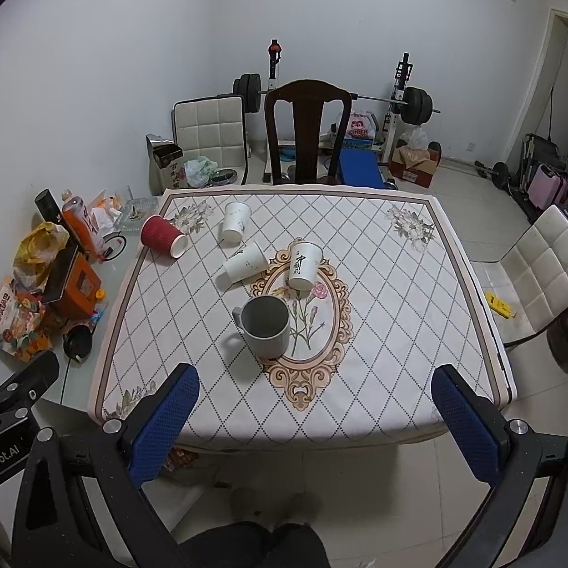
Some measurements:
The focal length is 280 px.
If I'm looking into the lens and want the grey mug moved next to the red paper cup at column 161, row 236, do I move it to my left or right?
right
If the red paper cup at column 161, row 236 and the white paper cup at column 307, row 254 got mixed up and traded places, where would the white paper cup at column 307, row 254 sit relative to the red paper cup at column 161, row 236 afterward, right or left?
left
